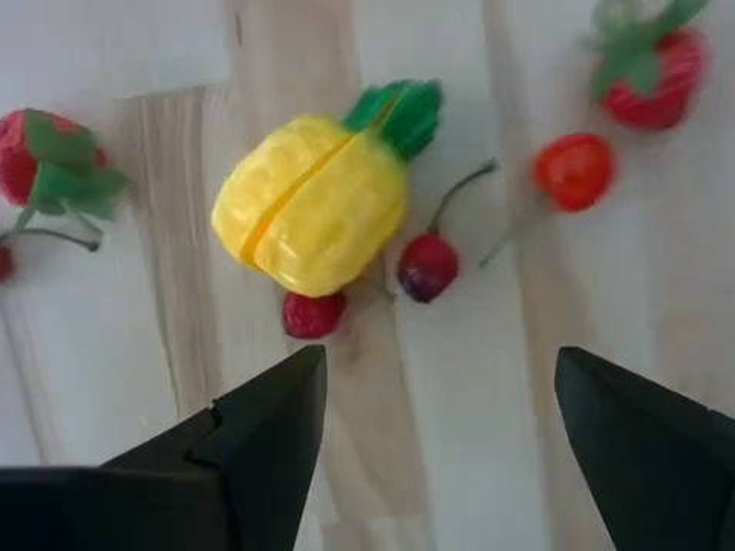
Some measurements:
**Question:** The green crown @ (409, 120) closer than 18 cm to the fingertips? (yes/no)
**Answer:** yes

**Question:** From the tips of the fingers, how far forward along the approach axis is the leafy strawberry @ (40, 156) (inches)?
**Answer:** 2.0 in from the fingertips.

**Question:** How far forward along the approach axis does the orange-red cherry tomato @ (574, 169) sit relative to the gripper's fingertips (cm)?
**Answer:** Around 6.2 cm to go.

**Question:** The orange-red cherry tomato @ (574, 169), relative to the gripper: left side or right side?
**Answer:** I'm going with right.

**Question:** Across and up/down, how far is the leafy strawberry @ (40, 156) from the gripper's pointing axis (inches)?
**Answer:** The gripper should go 4.5 in left and 1.6 in up.

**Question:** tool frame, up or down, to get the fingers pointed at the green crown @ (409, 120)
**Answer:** In gripper coordinates, the vertical direction toward the green crown @ (409, 120) is up.

